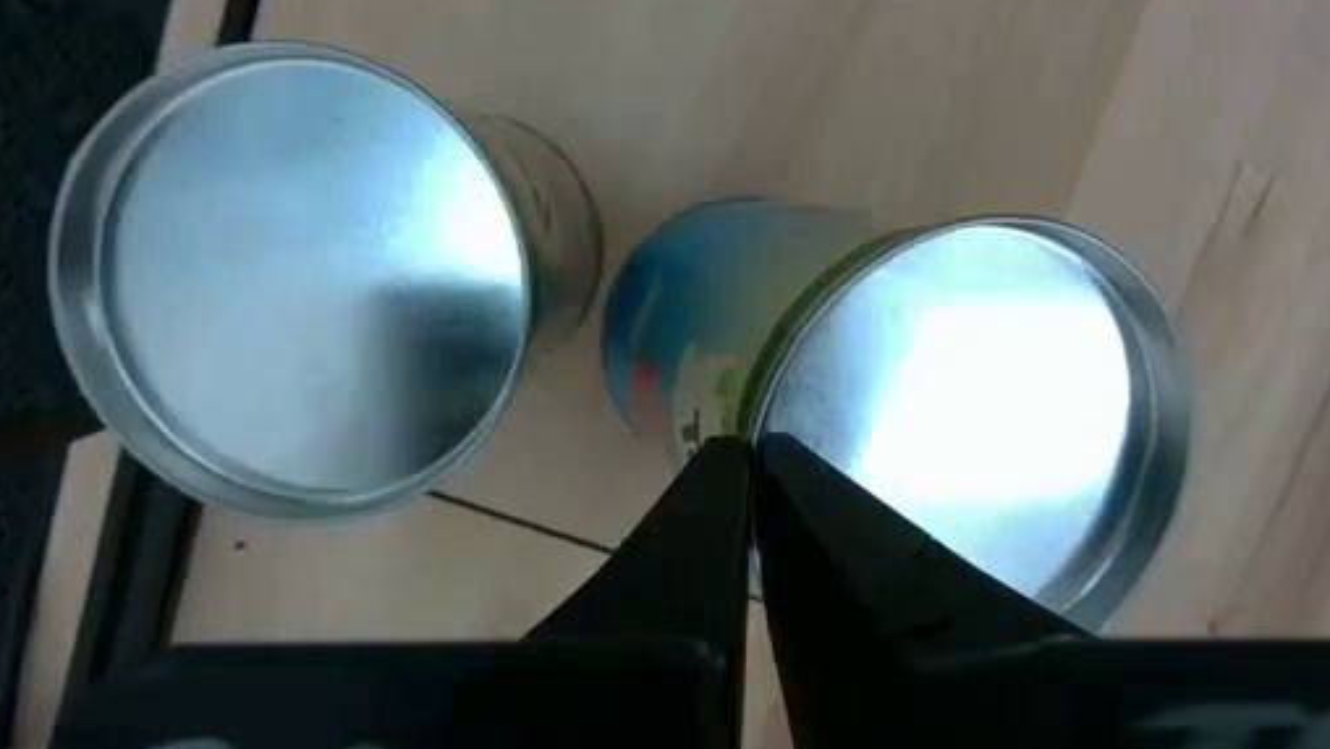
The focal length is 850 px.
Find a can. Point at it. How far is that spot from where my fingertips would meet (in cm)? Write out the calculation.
Where the fingertips would meet: at (748, 474), depth ≈ 11.0 cm
Can: at (328, 242), depth ≈ 12.5 cm
Forward = object depth − fingertip depth = 12.5 − 11.0 = 1.5 cm
Right of the fingertips ≈ -6.1 cm
Down from the fingertips ≈ -3.1 cm
Total distance = √(forward² + right² + down²) = √(1.5² + (-6.1)² + (-3.1)²) = 7.0 cm
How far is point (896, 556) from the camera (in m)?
0.072
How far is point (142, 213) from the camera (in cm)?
12.3
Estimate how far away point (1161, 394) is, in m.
0.132
